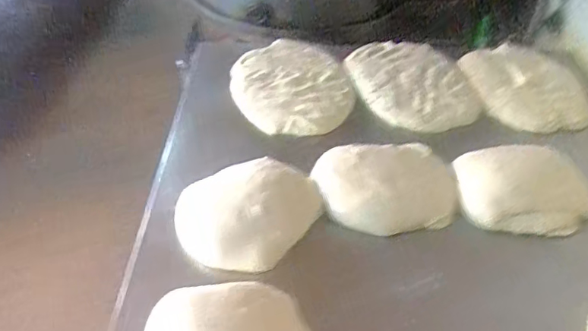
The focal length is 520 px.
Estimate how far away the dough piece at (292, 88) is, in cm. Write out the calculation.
Opposite edges: (229, 90), (355, 90)
Physical size ~ 23.5 cm
Size in pixels = 355 - 229 = 126 px
Distance = focal length * physical size / size in pixels = 520 * 23.5 / 126 = 97.0 cm
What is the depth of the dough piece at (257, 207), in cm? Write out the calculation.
Opposite edges: (174, 212), (323, 212)
Physical size ~ 20.4 cm
Size in pixels = 323 - 174 = 149 px
Distance = focal length * physical size / size in pixels = 520 * 20.4 / 149 = 71.2 cm
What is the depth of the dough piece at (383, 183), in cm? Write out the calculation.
Opposite edges: (319, 191), (456, 189)
Physical size ~ 20.2 cm
Size in pixels = sqrt((456 - 319)**2 + (191 - 189)**2) = 137 px
Distance = focal length * physical size / size in pixels = 520 * 20.2 / 137 = 76.7 cm
